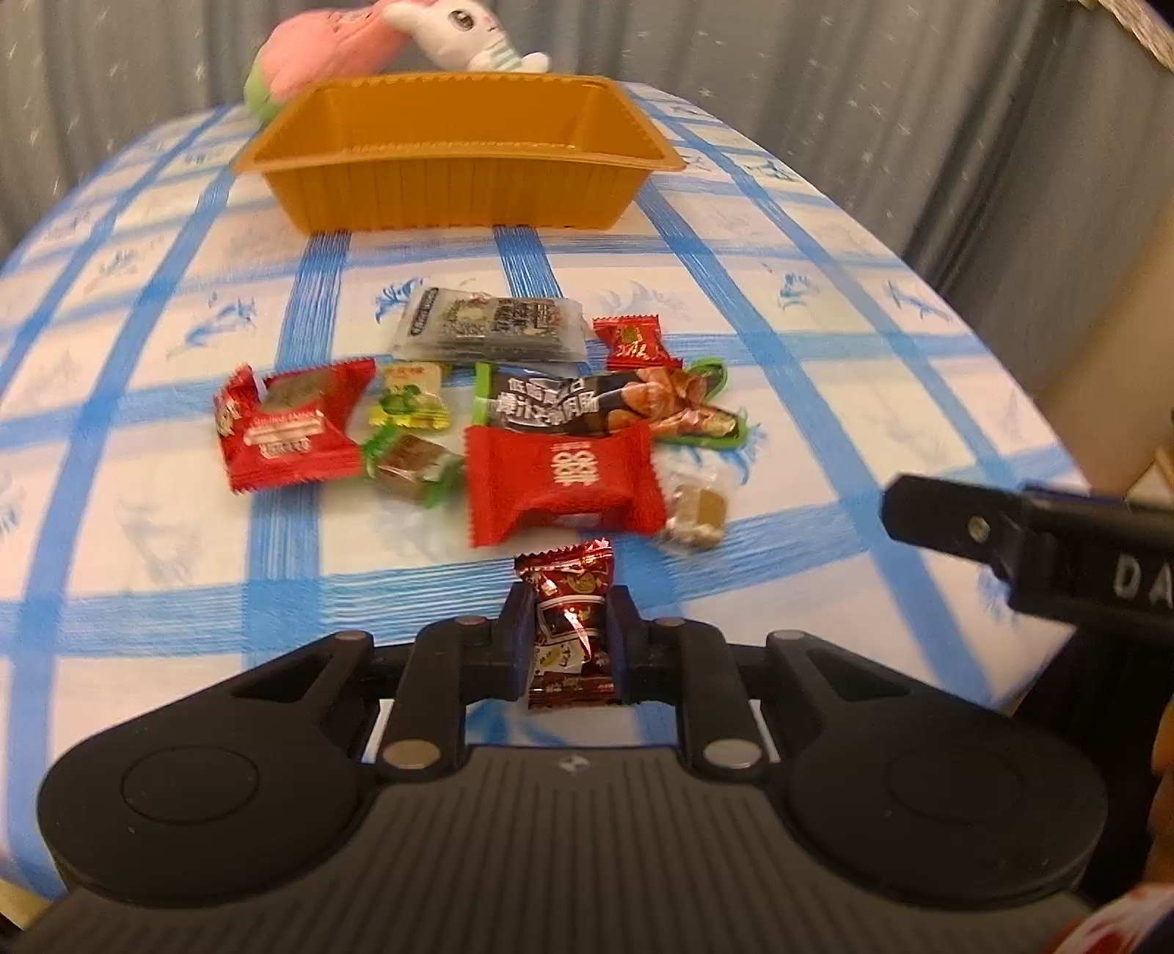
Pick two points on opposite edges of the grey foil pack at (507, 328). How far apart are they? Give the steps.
True size ≈ 8.3 cm
Endpoints: (401, 322), (587, 334)
Size in pixels = √((587 − 401)² + (334 − 322)²) = 186 px
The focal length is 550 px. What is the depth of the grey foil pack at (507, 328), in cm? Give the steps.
Distance from the camera = focal length × true size ÷ size in pixels = 550 × 8.3 ÷ 186 = 24.5 cm
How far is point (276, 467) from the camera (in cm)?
16.7
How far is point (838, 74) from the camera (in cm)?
79.1
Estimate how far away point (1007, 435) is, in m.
0.264
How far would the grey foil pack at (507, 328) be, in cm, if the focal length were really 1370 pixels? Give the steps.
Distance from the camera = focal length × true size ÷ size in pixels = 1370 × 8.3 ÷ 186 = 61.1 cm
